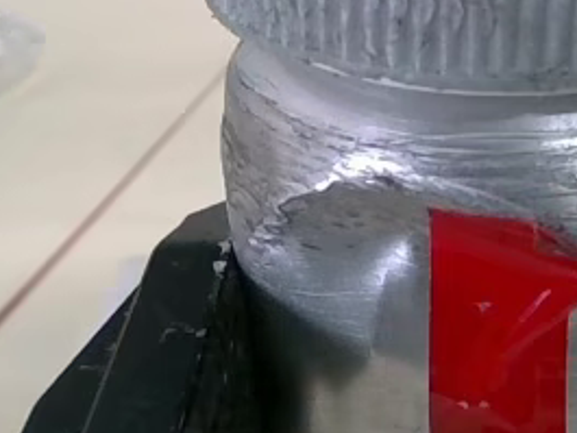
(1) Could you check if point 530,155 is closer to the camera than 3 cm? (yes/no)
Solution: No
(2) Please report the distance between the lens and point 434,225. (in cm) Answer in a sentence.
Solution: Point 434,225 sits 6.2 cm from the camera.
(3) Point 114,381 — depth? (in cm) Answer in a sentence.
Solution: The z-distance from the camera to point 114,381 is 6.9 cm.
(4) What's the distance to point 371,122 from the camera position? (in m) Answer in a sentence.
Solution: The distance from the camera to point 371,122 is 0.061 m.
